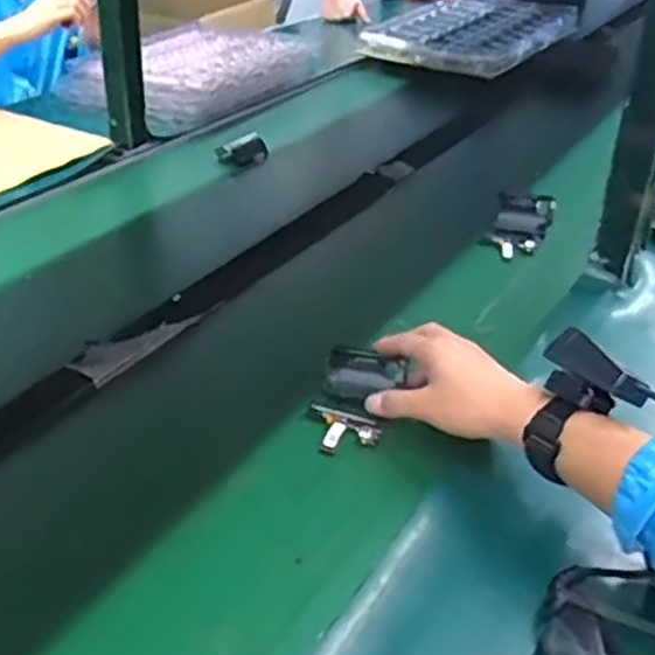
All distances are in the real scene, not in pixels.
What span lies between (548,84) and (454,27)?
0.33 m

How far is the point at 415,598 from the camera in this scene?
521mm

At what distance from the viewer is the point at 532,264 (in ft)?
3.00

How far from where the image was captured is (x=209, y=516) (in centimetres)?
59.8

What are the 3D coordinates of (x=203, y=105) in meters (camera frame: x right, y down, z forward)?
(-0.191, -0.343, 1.220)

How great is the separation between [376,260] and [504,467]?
338 mm

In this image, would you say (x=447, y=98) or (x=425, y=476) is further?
(x=447, y=98)

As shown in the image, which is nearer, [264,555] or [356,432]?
[264,555]

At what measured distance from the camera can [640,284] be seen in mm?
887

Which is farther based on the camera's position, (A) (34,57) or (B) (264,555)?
(A) (34,57)

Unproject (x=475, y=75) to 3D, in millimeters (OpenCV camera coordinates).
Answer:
(259, -442, 1398)

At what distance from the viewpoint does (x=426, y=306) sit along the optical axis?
850 millimetres

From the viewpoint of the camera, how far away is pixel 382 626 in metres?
0.50

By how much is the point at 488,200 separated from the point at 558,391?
485mm

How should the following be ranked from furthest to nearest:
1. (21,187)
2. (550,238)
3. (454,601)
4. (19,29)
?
(19,29) > (21,187) > (550,238) > (454,601)

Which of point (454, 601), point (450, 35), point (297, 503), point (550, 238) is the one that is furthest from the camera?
point (450, 35)

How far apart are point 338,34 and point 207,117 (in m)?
0.76

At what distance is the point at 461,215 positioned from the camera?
0.97 m

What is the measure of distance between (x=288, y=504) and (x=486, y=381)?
17.4cm

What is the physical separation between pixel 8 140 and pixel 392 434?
0.78 metres

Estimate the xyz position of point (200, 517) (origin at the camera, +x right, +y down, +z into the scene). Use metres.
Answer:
(-0.095, 0.142, 0.601)

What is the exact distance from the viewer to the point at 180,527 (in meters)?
0.60

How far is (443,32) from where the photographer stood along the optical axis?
1581mm
